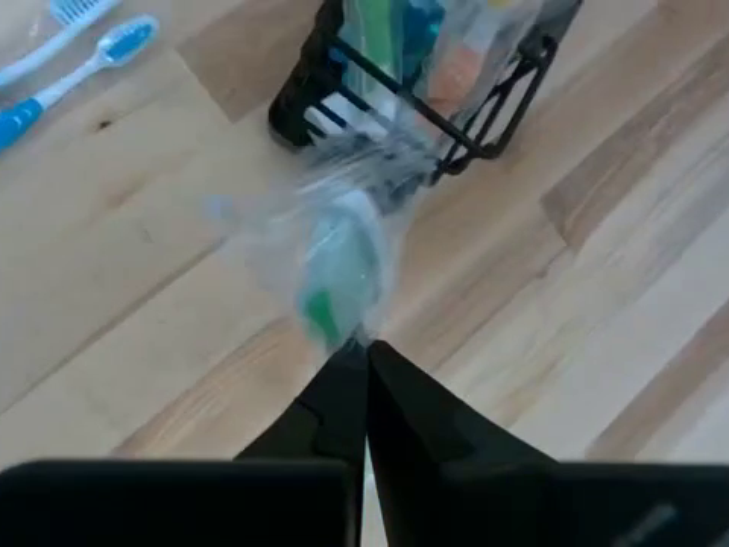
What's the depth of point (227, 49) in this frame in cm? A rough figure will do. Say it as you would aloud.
twenty-four centimetres
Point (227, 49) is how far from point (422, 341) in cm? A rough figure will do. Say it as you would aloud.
eighteen centimetres
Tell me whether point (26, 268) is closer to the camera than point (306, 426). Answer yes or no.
no
